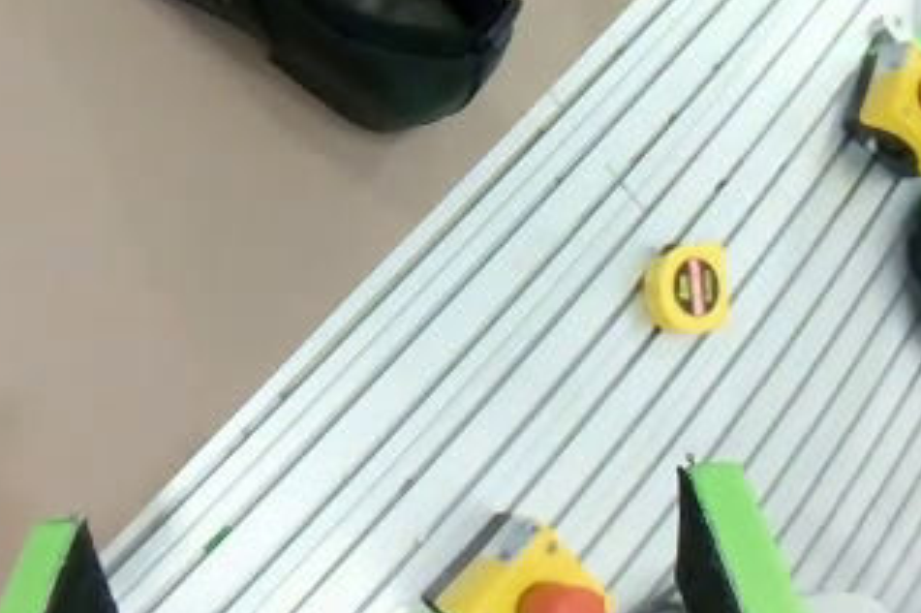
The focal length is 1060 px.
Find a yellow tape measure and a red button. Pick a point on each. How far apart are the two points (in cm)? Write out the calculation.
Yellow tape measure: pixel (690, 289), depth ≈ 67.0 cm
Red button: pixel (527, 602), depth ≈ 54.5 cm
Difference across the image ≈ 20.4 cm
Depth difference = 67.0 - 54.5 = 12.5 cm
Straight-line distance = √(difference across the image² + depth difference²) = √(20.4² + 12.5²) = 23.9 cm
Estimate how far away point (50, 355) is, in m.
0.410
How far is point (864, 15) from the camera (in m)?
0.798
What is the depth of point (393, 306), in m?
0.618
